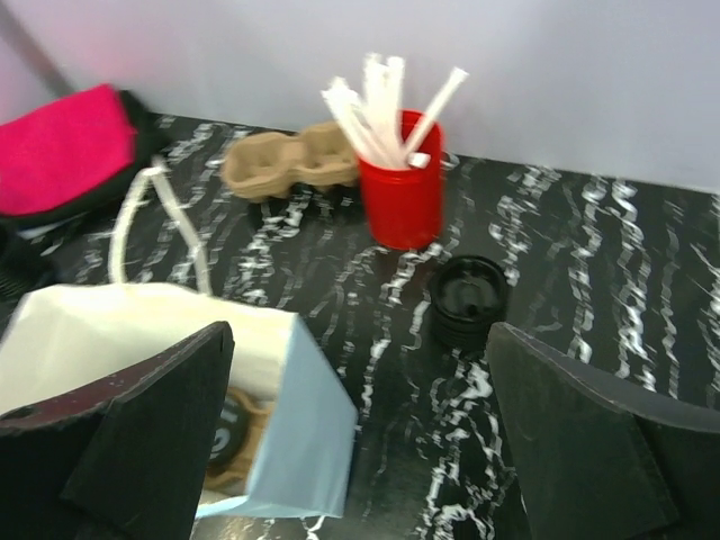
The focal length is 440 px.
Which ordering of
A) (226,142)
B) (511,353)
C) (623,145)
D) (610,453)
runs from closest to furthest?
(610,453) < (511,353) < (623,145) < (226,142)

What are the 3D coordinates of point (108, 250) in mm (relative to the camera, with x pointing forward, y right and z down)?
(693, -405, -39)

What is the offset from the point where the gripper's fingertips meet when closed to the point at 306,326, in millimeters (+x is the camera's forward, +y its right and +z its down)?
(429, -74, 49)

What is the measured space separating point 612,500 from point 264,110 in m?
0.785

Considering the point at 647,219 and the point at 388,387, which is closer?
the point at 388,387

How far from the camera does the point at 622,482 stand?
2.83 inches

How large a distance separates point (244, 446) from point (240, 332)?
7.96 inches

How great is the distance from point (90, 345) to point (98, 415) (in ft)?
1.156

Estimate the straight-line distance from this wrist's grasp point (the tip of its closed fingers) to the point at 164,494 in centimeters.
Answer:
7.3

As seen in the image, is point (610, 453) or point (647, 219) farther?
point (647, 219)

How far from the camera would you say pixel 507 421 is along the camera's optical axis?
12.9cm

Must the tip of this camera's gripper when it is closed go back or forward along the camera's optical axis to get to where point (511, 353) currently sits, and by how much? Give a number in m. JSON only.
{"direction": "back", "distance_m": 0.023}

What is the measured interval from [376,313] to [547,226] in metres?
0.267

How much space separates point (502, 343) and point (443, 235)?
1.640 ft

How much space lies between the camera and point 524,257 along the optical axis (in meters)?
0.588

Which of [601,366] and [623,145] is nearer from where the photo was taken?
[601,366]

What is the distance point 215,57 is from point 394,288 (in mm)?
466

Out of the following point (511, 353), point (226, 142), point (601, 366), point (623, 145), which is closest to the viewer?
point (511, 353)

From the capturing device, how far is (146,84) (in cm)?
80.2

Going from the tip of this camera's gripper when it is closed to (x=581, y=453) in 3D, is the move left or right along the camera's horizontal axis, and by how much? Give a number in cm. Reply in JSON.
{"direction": "right", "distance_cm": 4.4}

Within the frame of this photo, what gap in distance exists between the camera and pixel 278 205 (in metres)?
0.694

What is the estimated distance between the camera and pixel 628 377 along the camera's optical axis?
49.1 cm

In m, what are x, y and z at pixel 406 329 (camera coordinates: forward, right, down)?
(0.557, 0.053, 0.068)

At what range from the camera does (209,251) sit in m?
0.664

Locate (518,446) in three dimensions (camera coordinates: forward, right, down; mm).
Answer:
(120, 42, 47)

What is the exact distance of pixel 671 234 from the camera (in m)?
0.576

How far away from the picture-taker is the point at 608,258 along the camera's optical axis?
57.1 cm
